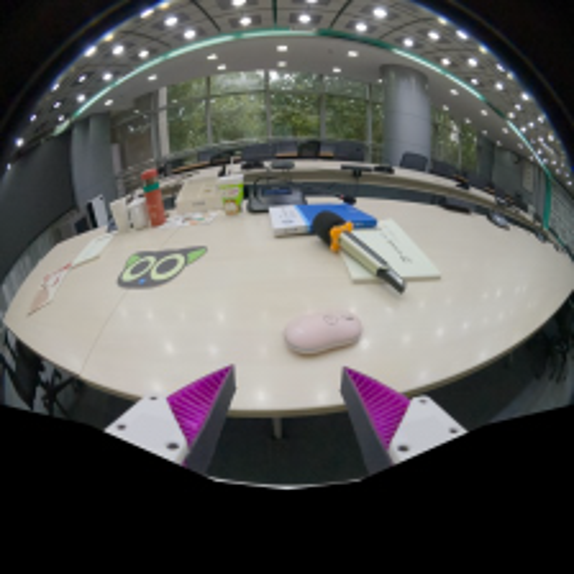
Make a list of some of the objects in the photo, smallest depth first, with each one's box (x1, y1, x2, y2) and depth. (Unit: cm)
- pink computer mouse: [284, 310, 361, 354]; 27.3 cm
- black microphone: [313, 210, 405, 292]; 45.1 cm
- cat face mouse pad: [118, 246, 208, 290]; 46.2 cm
- white notebook: [341, 220, 441, 282]; 52.1 cm
- blue book: [269, 205, 377, 236]; 59.7 cm
- red bottle: [141, 169, 167, 226]; 61.8 cm
- green and white box: [218, 174, 243, 215]; 64.5 cm
- white paper cup: [110, 197, 131, 233]; 65.6 cm
- white paper cup: [128, 197, 149, 231]; 66.4 cm
- black office chair: [241, 144, 274, 161]; 246.7 cm
- black office chair: [297, 141, 320, 159]; 258.3 cm
- black office chair: [336, 141, 366, 161]; 269.7 cm
- black office chair: [400, 151, 428, 172]; 274.4 cm
- black office chair: [430, 159, 459, 179]; 290.6 cm
- black office chair: [274, 141, 297, 159]; 413.4 cm

